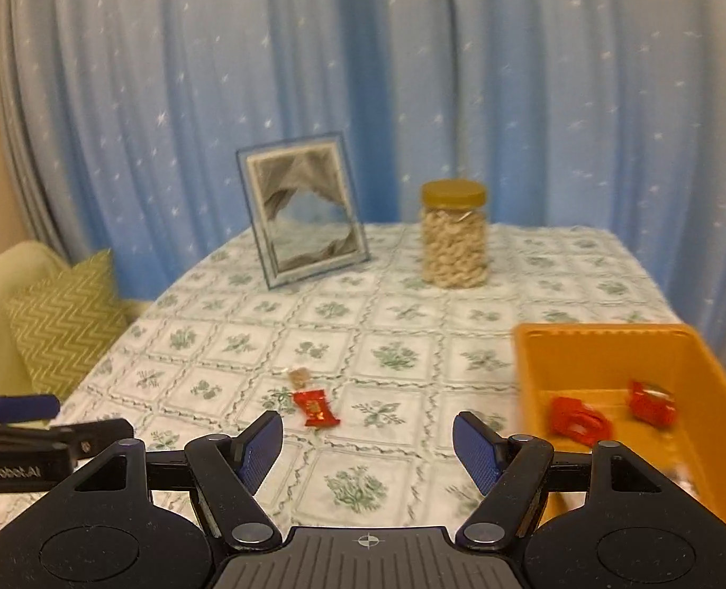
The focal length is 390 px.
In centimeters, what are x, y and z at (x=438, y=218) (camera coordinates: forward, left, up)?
(52.7, -10.2, 10.5)

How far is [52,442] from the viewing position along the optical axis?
0.405ft

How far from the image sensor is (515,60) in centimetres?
66.3

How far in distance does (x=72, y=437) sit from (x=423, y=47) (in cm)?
76.1

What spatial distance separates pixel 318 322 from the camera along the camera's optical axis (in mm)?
509

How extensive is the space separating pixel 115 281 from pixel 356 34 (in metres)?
0.891

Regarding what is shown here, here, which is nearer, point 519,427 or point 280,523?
point 280,523

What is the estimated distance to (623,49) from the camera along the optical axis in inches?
22.65

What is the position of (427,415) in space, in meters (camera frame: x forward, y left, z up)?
(0.355, -0.060, -0.113)

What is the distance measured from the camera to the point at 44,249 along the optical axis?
105.4 cm

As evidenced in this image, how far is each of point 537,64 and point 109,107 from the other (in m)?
1.121

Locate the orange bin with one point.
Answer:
(533, 376)

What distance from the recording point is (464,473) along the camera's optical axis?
29.0 cm

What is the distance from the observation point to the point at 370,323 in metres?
0.496

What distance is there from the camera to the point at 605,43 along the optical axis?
1.758 feet

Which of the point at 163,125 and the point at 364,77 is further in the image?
the point at 163,125

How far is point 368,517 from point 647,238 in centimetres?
89.5

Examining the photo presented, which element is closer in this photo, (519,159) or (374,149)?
(519,159)
